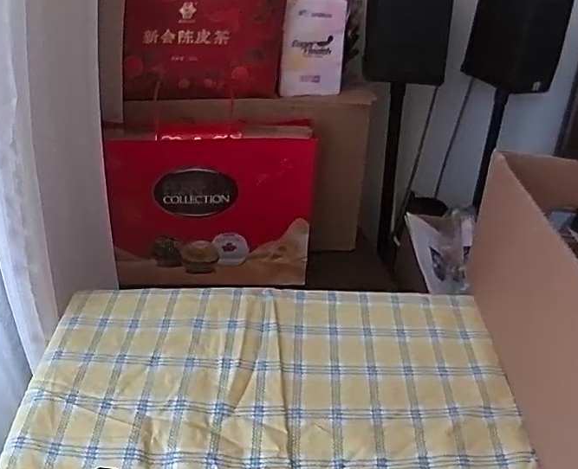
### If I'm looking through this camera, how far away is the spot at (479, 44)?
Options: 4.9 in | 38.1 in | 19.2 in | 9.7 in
38.1 in

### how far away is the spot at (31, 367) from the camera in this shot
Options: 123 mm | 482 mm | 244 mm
482 mm

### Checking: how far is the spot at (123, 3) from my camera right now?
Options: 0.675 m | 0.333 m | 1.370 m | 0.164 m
0.675 m

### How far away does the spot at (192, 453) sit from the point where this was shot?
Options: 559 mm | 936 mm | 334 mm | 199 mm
334 mm

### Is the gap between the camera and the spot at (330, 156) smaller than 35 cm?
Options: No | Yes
No

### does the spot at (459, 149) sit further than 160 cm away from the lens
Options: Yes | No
No

